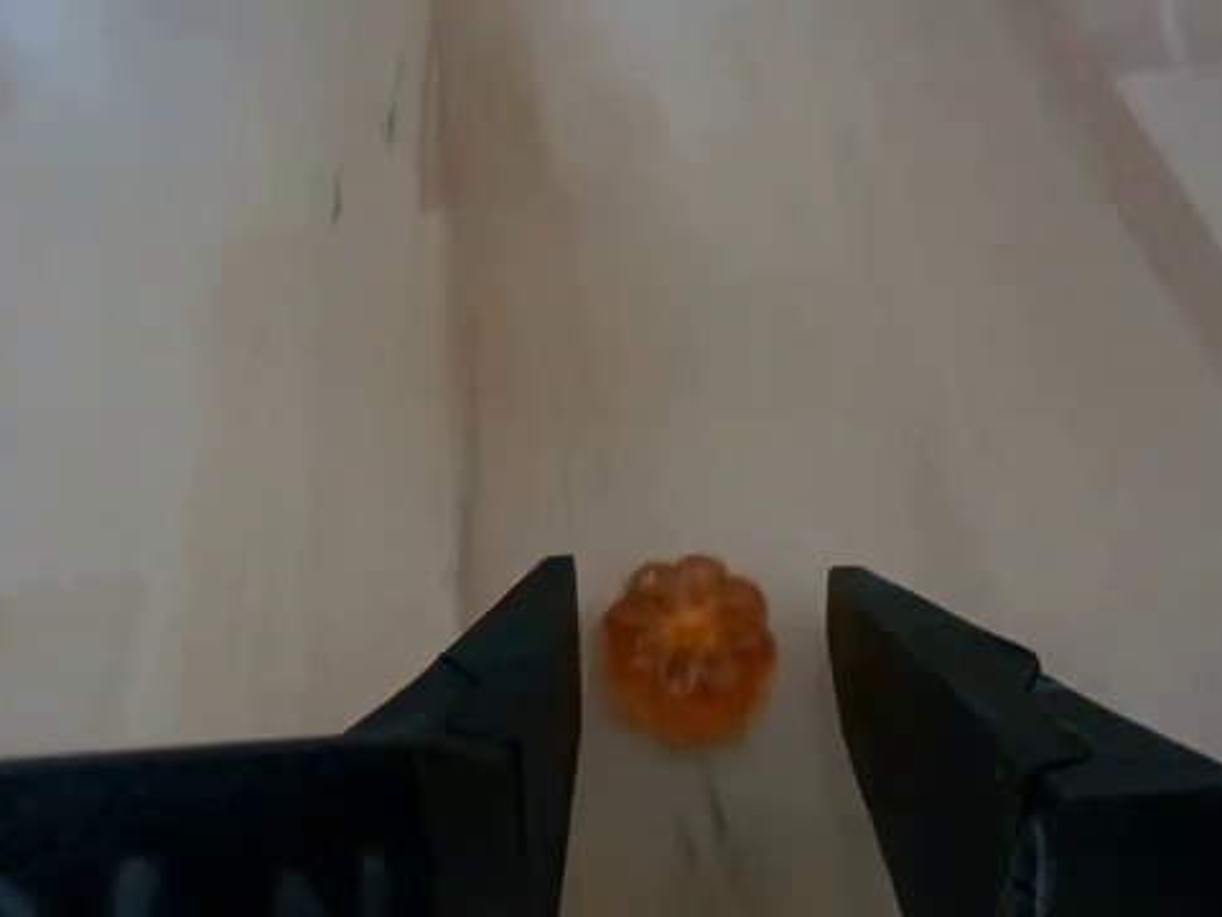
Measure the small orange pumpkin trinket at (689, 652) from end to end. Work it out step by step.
Physical span ≈ 2.5 cm
Endpoints: (680, 562), (700, 744)
Span in the image = sqrt((700 - 680)^2 + (744 - 562)^2) = 183 px
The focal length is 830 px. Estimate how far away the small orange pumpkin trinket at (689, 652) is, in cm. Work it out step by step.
Distance = focal length * physical span / span in the image = 830 * 2.5 / 183 = 11.3 cm
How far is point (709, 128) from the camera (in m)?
0.165
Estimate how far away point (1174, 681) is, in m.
0.111
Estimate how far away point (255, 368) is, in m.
0.140
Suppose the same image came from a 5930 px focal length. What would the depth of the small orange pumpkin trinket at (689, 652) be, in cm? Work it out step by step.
Distance = focal length * physical span / span in the image = 5930 * 2.5 / 183 = 81.0 cm
